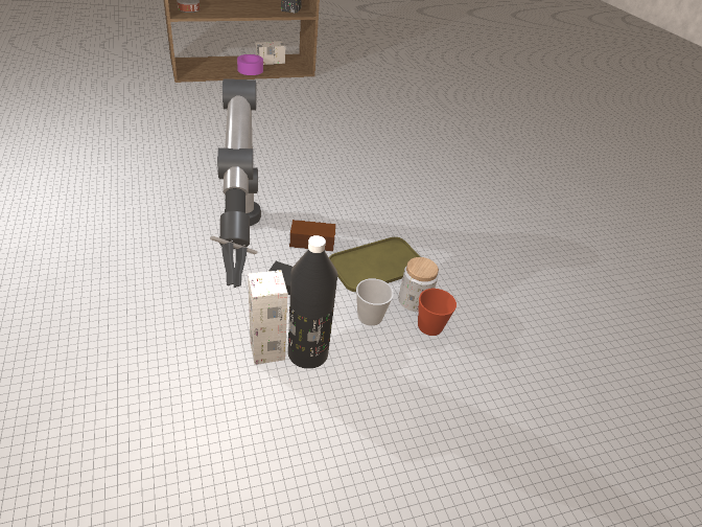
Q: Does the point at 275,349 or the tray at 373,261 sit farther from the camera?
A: tray at 373,261
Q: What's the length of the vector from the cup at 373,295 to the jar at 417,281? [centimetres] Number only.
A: 10.9
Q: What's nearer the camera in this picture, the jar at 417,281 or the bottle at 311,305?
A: bottle
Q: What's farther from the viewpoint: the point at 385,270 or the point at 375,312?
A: point at 385,270
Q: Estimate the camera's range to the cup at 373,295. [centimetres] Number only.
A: 123.5
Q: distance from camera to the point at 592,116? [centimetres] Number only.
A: 222.3
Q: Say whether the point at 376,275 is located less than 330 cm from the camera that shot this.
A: yes
